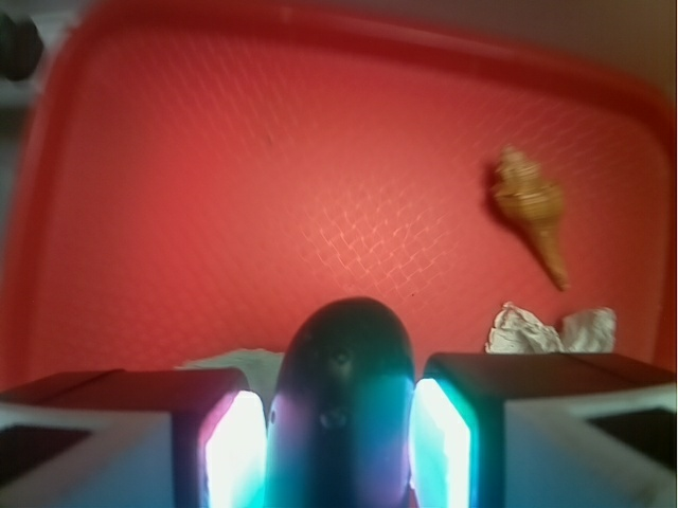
**Question:** I need to know: is the spot at (124, 30) over 8 cm from the camera? (Y/N)
**Answer:** Y

**Question:** Compute the depth of the spot at (434, 146) in camera coordinates.
**Answer:** approx. 19.2 cm

**Question:** Work out how far the spot at (31, 369) is from the camera's viewpoint.
**Answer:** approx. 19.1 cm

**Question:** Say the depth of the spot at (322, 255).
**Answer:** approx. 19.0 cm

**Question:** Report the depth value at the spot at (416, 259).
**Answer:** approx. 18.9 cm

**Question:** The spot at (409, 79) is less than 10 cm from camera, true? (Y/N)
**Answer:** N

**Question:** How far does the camera sit from the spot at (656, 165)?
**Answer:** approx. 18.9 cm

